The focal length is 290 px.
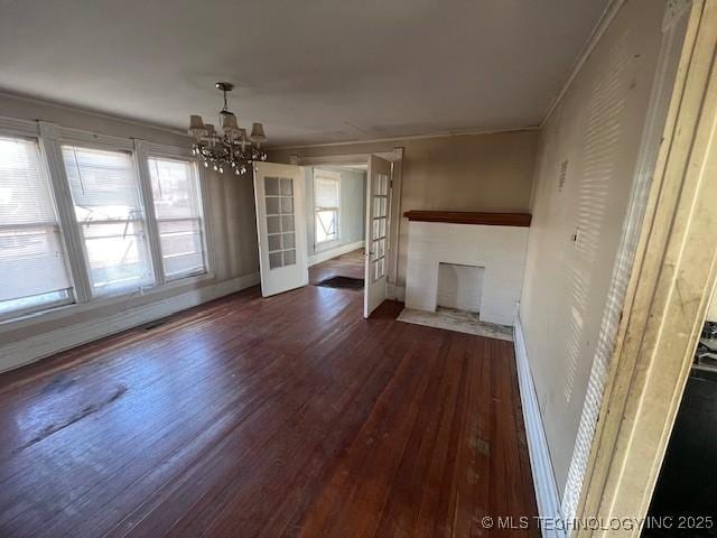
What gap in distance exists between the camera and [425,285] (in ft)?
12.9

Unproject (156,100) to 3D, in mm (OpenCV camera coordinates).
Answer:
(-1735, -1447, 2467)

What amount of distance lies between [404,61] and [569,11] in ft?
2.63

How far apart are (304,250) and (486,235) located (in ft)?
9.66

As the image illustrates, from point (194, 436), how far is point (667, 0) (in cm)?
283

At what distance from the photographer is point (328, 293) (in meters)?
4.72

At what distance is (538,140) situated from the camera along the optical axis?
3.24 m

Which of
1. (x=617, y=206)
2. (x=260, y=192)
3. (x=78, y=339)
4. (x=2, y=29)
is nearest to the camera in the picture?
(x=617, y=206)

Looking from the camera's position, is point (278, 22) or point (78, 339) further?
point (78, 339)

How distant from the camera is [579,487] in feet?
3.15

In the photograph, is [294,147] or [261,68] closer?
[261,68]

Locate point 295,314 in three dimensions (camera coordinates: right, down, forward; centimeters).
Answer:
(-85, 61, 386)

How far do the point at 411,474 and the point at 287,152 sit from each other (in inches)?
181

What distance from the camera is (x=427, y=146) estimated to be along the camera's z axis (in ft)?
12.4

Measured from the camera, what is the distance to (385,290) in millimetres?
4414

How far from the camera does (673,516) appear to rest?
1077 mm

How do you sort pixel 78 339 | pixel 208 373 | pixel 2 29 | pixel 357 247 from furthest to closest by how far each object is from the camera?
1. pixel 357 247
2. pixel 78 339
3. pixel 208 373
4. pixel 2 29

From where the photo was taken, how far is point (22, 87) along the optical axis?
7.34ft

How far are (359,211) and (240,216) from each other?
168 inches

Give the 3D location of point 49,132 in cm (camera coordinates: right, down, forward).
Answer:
(-283, -125, 263)

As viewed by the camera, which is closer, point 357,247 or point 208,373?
point 208,373

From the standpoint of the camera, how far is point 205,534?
133cm

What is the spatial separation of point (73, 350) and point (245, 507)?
276 centimetres
